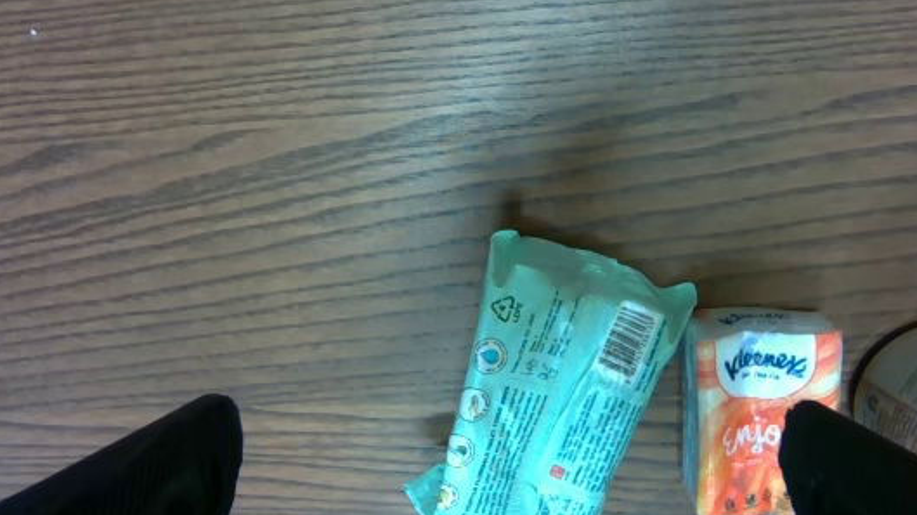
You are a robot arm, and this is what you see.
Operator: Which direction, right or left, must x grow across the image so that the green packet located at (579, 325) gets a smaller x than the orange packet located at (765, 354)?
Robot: Right.
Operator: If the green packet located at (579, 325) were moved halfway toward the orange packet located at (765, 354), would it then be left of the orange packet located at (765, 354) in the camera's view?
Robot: Yes.
